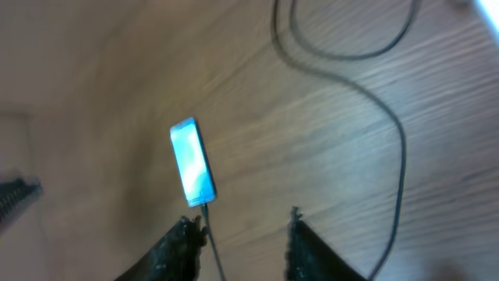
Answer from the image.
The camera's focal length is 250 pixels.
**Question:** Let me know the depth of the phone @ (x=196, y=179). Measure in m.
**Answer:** 0.491m

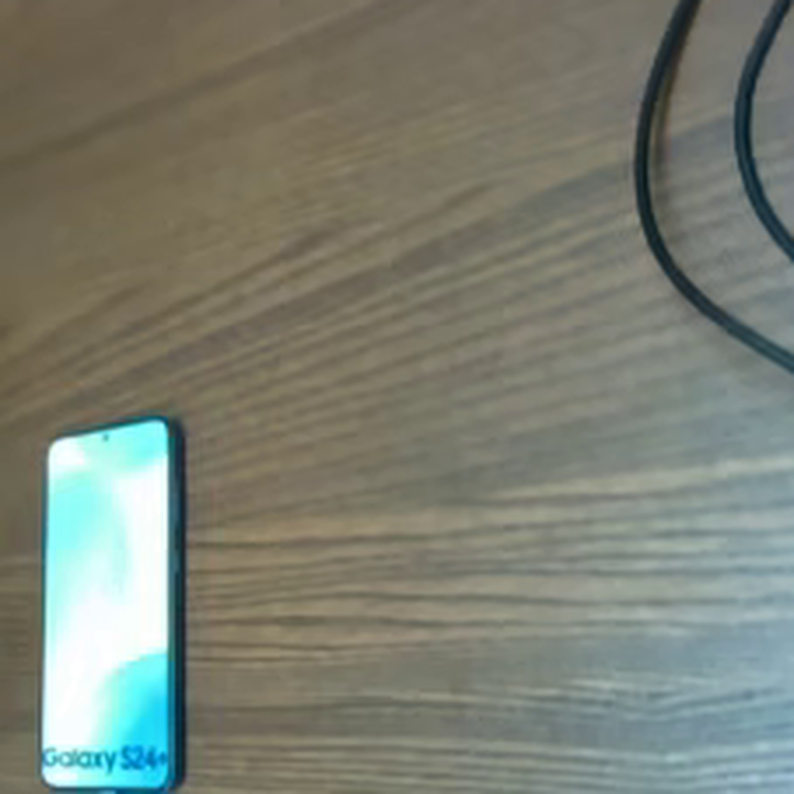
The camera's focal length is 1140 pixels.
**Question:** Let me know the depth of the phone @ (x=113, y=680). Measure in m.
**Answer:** 0.483m

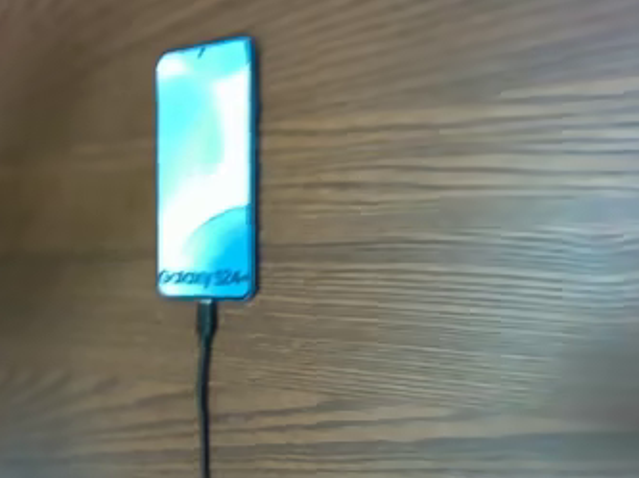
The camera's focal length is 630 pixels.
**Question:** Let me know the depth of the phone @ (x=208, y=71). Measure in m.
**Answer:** 0.382m

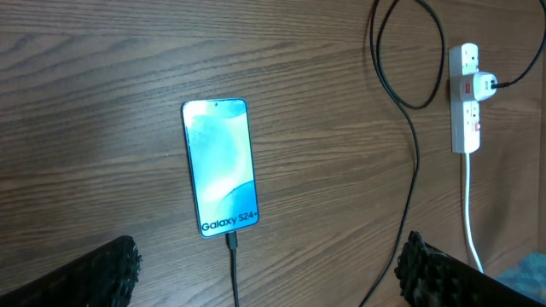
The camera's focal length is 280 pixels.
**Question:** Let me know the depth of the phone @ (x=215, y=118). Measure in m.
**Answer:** 0.316m

